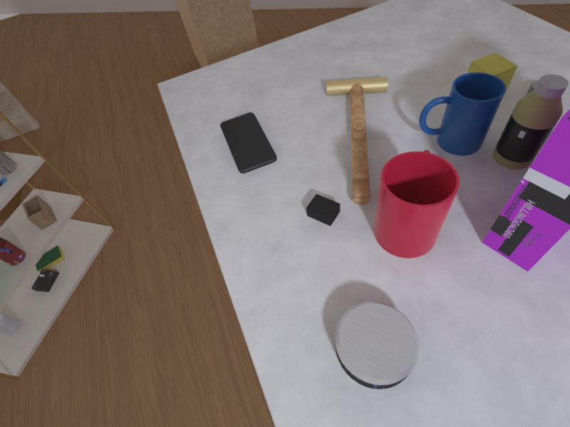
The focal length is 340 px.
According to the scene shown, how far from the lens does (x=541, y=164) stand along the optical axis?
31.3 cm

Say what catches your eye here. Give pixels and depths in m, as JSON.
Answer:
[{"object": "phone", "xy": [248, 143], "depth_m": 0.597}, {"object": "hammer", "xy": [358, 129], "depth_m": 0.554}, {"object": "mug", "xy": [466, 113], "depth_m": 0.467}, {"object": "can", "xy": [376, 344], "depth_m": 0.350}]

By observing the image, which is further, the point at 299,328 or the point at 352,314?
the point at 299,328

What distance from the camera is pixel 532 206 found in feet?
1.139

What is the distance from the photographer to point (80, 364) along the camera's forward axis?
1302 millimetres

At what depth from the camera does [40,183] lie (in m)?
1.951

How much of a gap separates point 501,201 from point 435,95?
0.814 ft

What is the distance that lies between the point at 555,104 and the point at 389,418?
0.413m

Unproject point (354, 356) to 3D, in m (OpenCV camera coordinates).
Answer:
(0.071, 0.145, 0.347)

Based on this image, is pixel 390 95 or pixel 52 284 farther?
pixel 52 284

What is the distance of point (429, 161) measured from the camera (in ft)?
1.302

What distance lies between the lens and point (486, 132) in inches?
19.55

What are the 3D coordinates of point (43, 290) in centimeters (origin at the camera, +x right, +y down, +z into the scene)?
(-104.9, 33.6, 148.2)

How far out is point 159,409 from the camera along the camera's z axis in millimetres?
1173

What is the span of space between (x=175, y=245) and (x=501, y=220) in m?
1.402

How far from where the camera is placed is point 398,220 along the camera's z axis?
1.257 ft

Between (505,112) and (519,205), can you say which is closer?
(519,205)

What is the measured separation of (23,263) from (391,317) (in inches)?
57.17
